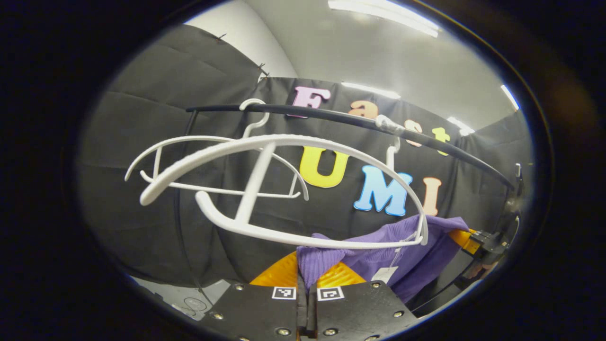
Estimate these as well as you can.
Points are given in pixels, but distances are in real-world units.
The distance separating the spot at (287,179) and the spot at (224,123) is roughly 63.2 centimetres.
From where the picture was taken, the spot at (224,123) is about 90.3 centimetres away.
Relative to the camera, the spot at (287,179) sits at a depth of 93.8 centimetres.
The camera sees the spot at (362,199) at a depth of 85.8 centimetres.
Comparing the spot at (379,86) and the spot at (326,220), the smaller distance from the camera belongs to the spot at (326,220).
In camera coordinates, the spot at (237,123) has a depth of 100.5 centimetres.
